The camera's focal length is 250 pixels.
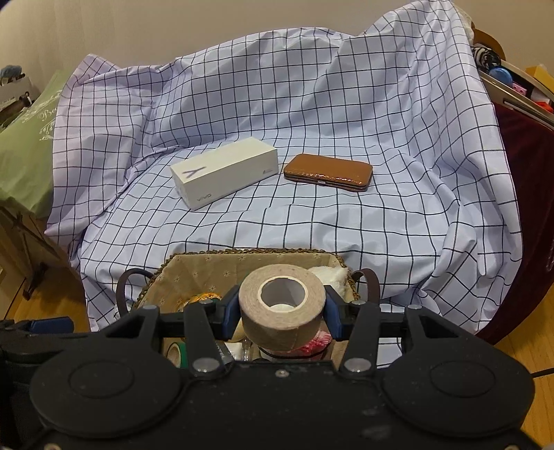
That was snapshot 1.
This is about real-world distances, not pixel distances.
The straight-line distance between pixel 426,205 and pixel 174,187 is 457 mm.
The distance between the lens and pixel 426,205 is 360 mm.
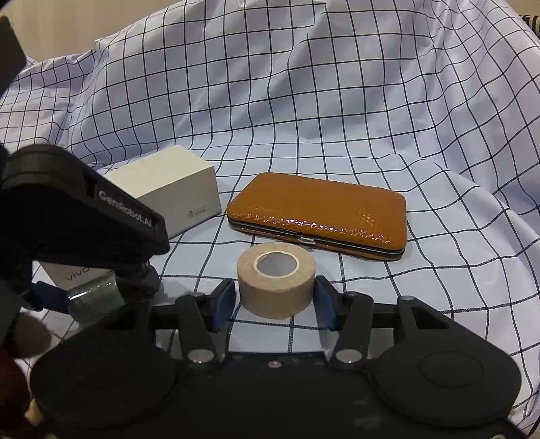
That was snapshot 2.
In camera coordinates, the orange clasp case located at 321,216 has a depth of 198 mm.
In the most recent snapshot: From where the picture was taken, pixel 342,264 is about 174 mm away.
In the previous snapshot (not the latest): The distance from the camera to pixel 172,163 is 555 mm.
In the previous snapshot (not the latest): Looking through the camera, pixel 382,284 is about 312 mm away.
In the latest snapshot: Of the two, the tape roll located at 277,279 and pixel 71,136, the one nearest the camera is the tape roll located at 277,279.
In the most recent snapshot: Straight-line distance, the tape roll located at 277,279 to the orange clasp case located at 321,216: 87 mm.
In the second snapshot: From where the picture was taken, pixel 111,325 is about 66 mm away.
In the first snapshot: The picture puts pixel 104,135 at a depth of 451 mm.
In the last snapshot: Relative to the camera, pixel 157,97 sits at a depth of 342 mm.
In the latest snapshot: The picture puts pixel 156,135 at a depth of 379 mm.
